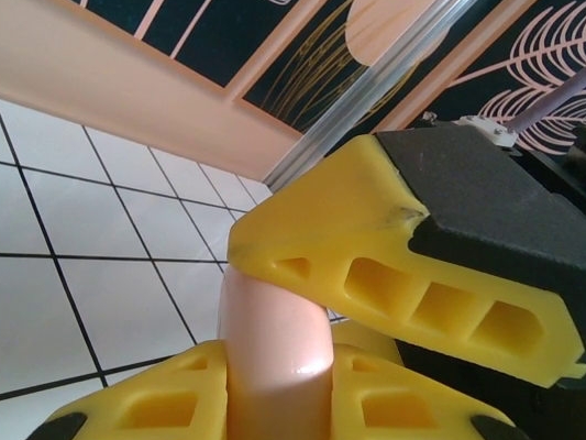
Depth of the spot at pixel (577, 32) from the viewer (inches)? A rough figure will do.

Roughly 27 inches

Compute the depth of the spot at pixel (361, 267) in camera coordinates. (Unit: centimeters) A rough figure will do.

Roughly 8 centimeters

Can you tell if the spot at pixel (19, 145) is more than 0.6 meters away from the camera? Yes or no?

No

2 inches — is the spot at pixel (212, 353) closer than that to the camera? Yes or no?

No

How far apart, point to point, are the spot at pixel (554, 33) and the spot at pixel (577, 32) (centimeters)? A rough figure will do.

Roughly 3 centimeters

